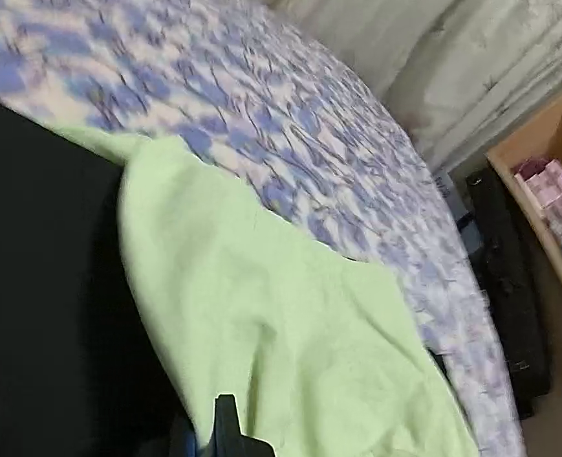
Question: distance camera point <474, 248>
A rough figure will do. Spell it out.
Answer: one thousand two hundred forty millimetres

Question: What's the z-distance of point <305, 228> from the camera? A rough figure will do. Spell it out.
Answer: three hundred ninety-three millimetres

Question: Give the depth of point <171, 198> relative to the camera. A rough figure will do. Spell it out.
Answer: one hundred ninety-nine millimetres

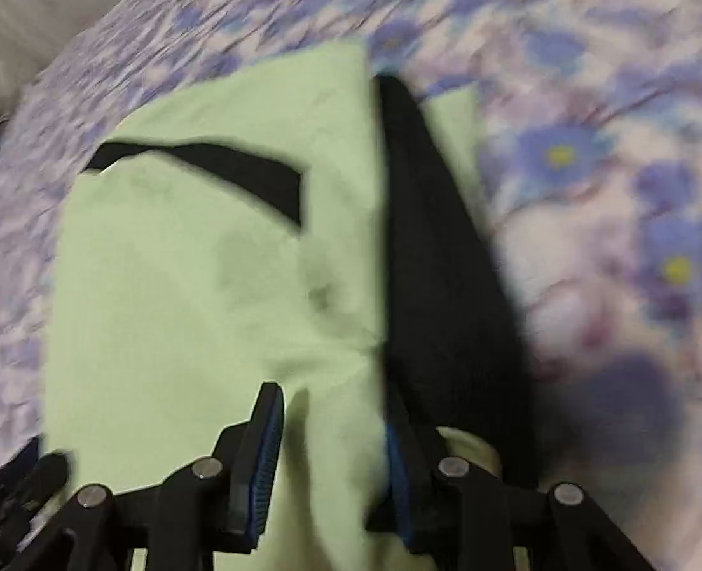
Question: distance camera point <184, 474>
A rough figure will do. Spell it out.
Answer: seventy-one millimetres

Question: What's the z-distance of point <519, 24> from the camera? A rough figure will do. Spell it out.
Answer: one hundred ninety-one millimetres

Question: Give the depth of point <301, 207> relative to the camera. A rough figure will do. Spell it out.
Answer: one hundred fifty millimetres

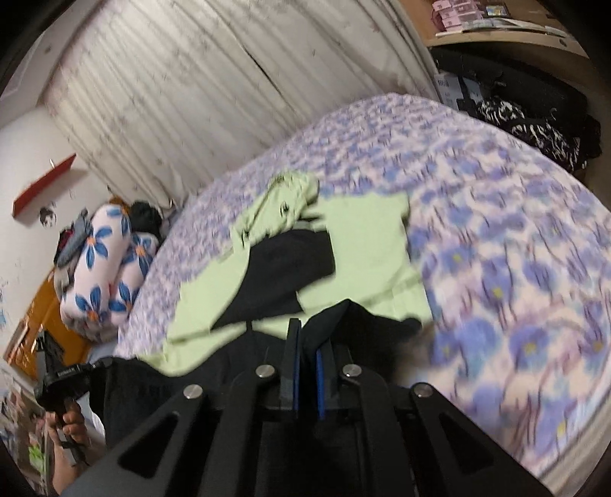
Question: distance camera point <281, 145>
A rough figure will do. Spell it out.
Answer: one thousand one hundred fifty-five millimetres

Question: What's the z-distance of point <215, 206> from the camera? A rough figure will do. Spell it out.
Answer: nine hundred seventy-two millimetres

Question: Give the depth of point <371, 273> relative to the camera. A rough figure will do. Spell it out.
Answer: three hundred nine millimetres

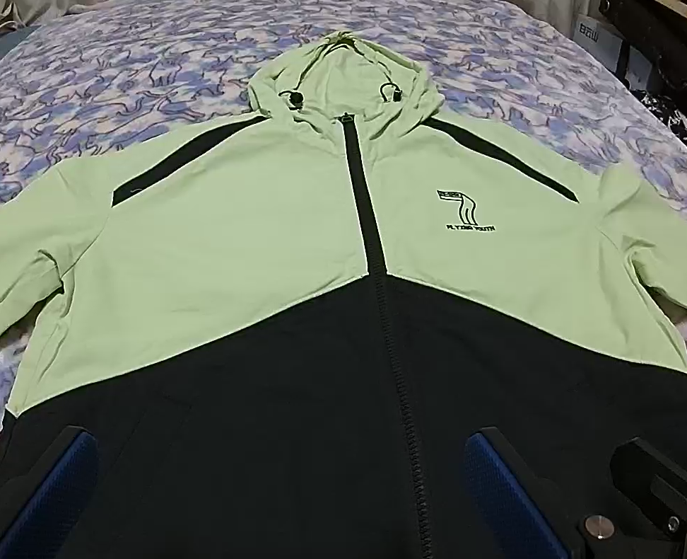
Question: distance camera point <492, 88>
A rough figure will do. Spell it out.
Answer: six hundred twenty-five millimetres

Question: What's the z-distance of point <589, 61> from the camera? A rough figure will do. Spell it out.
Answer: seven hundred eighty-six millimetres

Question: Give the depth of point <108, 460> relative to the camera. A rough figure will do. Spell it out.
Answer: two hundred nineteen millimetres

